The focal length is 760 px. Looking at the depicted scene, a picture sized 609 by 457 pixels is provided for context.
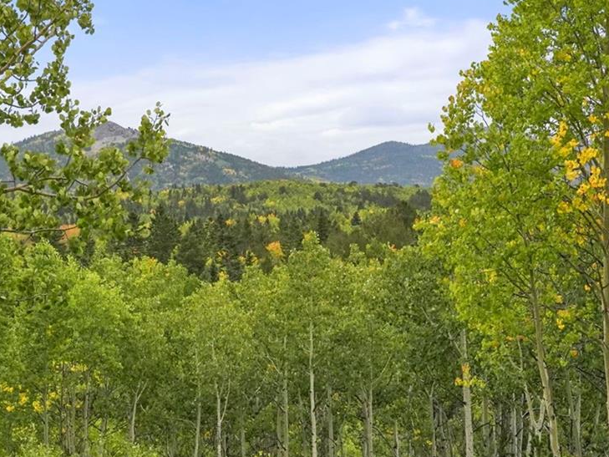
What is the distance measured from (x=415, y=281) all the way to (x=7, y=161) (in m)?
34.3

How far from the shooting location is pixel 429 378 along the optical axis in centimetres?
4345

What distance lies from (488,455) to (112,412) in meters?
28.1

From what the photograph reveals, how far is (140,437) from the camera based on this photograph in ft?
208

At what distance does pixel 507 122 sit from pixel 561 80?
118 cm

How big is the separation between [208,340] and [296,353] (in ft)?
18.6

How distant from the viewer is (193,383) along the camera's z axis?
52694 mm

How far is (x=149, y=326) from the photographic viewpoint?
49.3 metres

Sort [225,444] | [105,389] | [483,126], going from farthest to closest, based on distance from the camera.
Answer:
[225,444] > [105,389] > [483,126]

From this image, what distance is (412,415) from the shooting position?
173ft

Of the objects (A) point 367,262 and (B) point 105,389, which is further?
(A) point 367,262

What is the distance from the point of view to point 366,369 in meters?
45.0

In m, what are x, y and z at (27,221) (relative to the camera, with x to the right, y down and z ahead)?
(-2.98, -0.05, 8.69)

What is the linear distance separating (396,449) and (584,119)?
4004 centimetres

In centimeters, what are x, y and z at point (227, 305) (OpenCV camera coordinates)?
(-508, 527, 5228)

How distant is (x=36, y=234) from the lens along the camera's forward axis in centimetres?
889

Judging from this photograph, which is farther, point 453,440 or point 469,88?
point 453,440

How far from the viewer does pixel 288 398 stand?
5622cm

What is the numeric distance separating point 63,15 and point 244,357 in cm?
3975

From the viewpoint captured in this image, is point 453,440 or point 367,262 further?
point 367,262

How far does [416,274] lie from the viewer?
4107cm

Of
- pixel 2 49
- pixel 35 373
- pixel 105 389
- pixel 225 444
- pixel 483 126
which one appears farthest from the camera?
pixel 225 444

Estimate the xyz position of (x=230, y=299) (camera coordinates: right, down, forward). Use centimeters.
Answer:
(-549, 545, 5842)
